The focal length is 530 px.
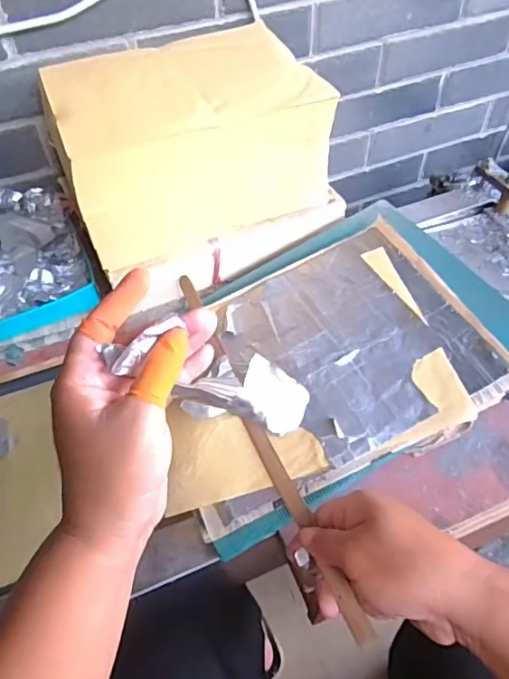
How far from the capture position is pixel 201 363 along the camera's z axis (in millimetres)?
332

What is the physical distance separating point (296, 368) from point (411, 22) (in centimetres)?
54.5

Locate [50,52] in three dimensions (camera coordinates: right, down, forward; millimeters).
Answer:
(-219, -306, 560)

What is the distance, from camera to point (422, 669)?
48.2 cm

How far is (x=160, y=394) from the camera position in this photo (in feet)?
0.890

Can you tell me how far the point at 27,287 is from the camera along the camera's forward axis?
542mm

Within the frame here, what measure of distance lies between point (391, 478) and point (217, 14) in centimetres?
53.3

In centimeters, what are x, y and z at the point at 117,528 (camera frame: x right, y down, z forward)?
(-6.8, 9.4, 26.3)

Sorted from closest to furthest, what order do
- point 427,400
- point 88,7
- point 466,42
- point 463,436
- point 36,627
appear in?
point 36,627 → point 427,400 → point 463,436 → point 88,7 → point 466,42

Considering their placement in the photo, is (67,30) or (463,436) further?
(67,30)

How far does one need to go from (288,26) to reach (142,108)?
291 mm

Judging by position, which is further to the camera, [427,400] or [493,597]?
[427,400]

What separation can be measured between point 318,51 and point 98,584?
2.187ft

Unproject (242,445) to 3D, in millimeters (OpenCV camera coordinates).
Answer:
(-9, 84, 422)

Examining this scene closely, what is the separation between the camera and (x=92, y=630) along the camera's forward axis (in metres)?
0.264

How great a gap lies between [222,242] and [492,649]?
40.7 centimetres

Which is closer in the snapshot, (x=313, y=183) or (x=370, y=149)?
(x=313, y=183)

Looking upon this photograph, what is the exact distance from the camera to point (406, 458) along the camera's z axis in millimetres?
445

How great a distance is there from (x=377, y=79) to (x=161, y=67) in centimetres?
35.8

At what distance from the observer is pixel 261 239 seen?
566 millimetres

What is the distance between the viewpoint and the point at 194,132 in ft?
1.481

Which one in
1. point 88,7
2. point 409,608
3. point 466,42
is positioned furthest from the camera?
point 466,42

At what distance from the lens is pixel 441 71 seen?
780mm
